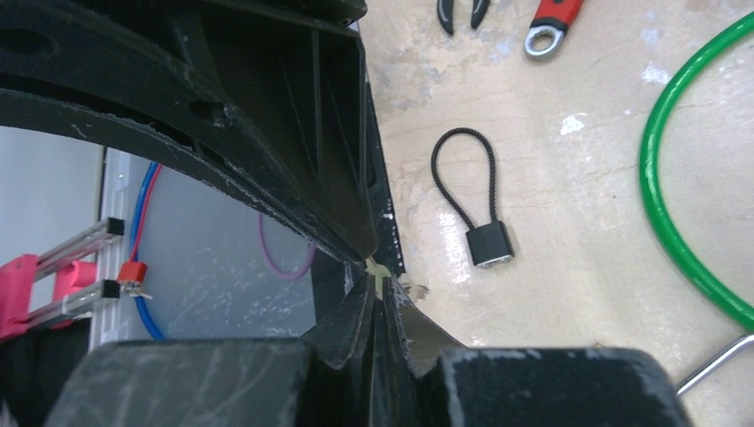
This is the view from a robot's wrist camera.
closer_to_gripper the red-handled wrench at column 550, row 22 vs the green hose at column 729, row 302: green hose
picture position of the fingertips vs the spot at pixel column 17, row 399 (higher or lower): higher
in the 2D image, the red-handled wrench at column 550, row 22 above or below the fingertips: above
